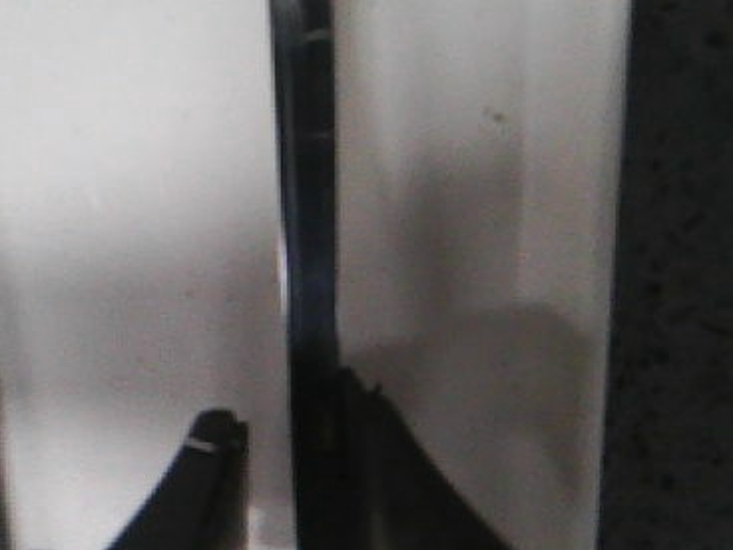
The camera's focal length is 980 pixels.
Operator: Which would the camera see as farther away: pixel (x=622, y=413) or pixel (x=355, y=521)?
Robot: Pixel (x=622, y=413).
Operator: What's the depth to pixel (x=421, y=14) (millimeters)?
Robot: 117 mm.
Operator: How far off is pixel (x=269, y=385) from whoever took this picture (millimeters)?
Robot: 131 mm.
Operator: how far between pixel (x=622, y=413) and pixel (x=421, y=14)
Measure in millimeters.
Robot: 58 mm.
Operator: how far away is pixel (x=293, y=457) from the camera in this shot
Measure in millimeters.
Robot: 130 mm.
